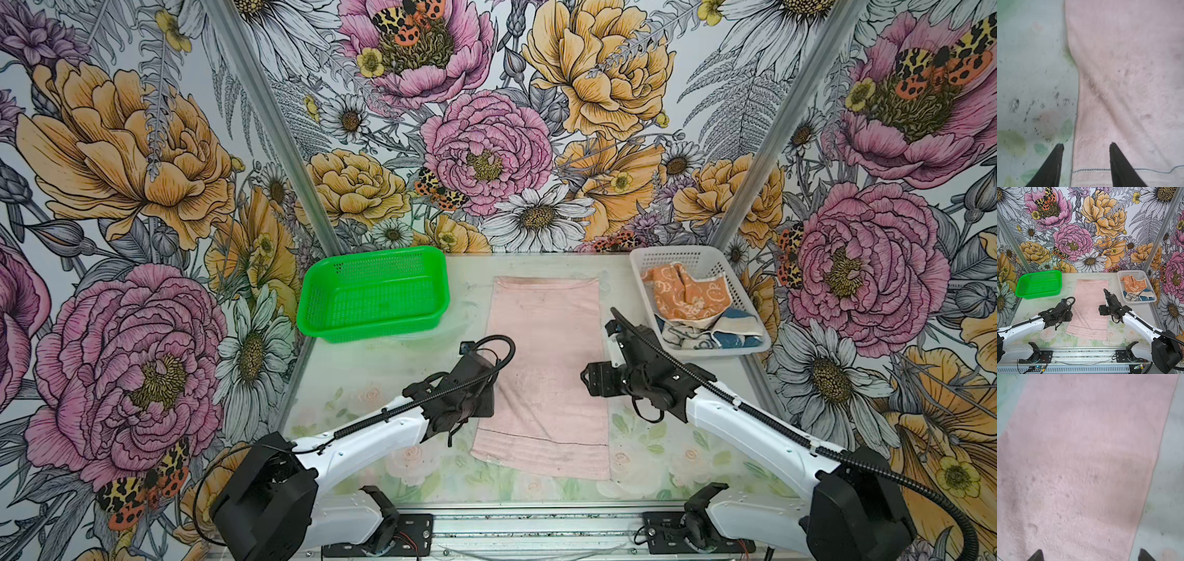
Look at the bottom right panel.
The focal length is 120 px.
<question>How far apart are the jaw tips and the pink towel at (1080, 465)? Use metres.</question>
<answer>0.151</answer>
